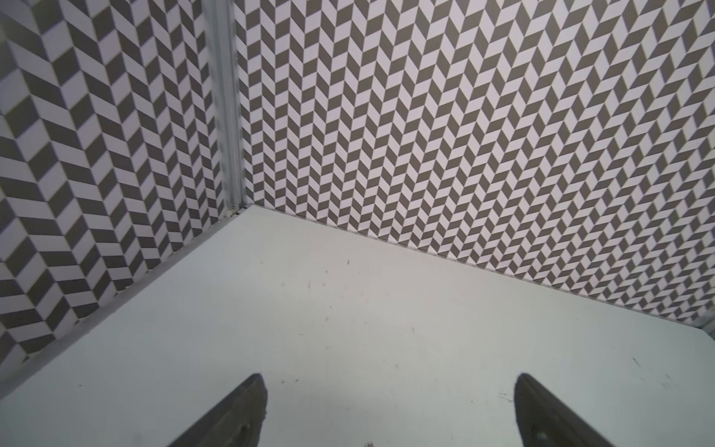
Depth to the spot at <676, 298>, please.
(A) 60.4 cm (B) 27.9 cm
A
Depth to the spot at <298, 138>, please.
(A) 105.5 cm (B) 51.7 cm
B
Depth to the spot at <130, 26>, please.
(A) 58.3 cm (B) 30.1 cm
B
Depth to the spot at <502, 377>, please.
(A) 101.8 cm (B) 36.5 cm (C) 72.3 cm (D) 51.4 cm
B
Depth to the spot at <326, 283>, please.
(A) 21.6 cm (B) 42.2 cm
B
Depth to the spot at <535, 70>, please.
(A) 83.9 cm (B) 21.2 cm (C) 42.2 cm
C
